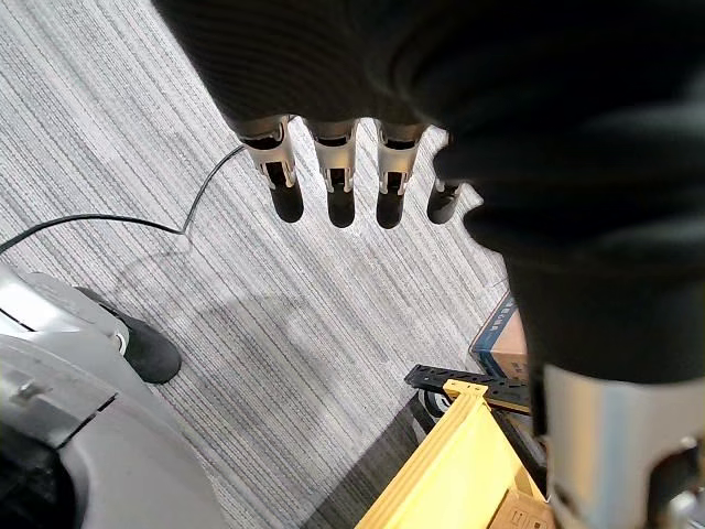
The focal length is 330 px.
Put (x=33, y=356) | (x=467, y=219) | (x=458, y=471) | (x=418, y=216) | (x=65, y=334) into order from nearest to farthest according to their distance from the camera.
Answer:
(x=467, y=219) → (x=33, y=356) → (x=65, y=334) → (x=458, y=471) → (x=418, y=216)

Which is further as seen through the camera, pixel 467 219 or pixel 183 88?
pixel 183 88

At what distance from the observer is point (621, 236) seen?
42mm

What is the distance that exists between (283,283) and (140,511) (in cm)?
49.5

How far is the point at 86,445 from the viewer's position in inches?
4.62

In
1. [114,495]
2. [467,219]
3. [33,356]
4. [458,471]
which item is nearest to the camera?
[467,219]

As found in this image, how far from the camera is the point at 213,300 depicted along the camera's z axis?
1.793ft

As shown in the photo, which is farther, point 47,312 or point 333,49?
point 47,312

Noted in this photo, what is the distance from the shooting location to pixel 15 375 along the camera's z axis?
0.121 metres

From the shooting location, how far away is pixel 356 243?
2.204ft

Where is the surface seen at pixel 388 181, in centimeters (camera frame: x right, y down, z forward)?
(1.3, -4.7, 16.4)

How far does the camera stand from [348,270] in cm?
65.8

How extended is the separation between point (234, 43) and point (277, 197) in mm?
97

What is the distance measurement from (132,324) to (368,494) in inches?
19.86

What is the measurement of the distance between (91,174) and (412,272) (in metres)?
0.578

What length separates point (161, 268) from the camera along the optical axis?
0.520 metres

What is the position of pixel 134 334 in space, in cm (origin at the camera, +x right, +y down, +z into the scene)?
(-32.3, 8.1, 47.7)

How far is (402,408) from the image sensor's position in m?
0.676

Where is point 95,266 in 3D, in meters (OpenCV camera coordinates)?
(-0.386, -0.017, 0.485)

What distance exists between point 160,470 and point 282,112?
0.144 metres

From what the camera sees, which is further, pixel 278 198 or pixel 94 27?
pixel 94 27

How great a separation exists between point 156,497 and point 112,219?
0.506 metres

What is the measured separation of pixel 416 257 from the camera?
2.414 ft
